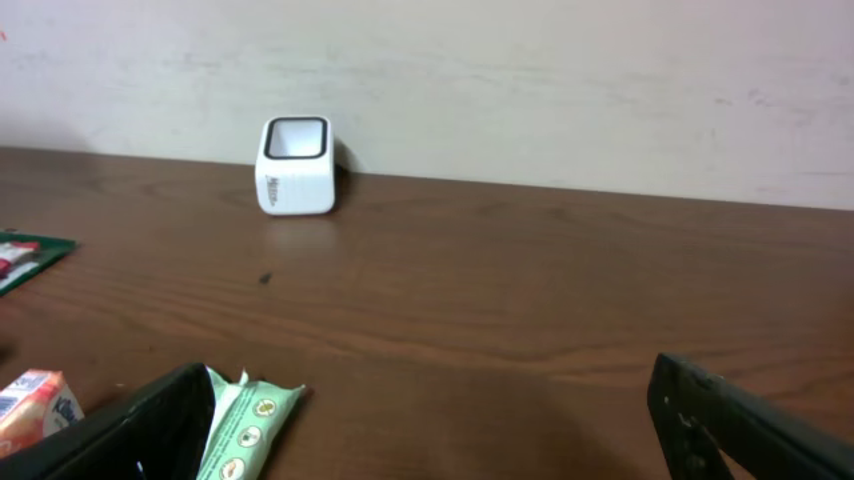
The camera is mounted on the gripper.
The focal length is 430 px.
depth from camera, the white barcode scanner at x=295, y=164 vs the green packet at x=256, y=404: farther
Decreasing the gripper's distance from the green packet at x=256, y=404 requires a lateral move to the left.
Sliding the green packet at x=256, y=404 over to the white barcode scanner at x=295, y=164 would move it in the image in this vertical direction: up.
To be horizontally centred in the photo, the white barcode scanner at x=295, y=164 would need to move right.
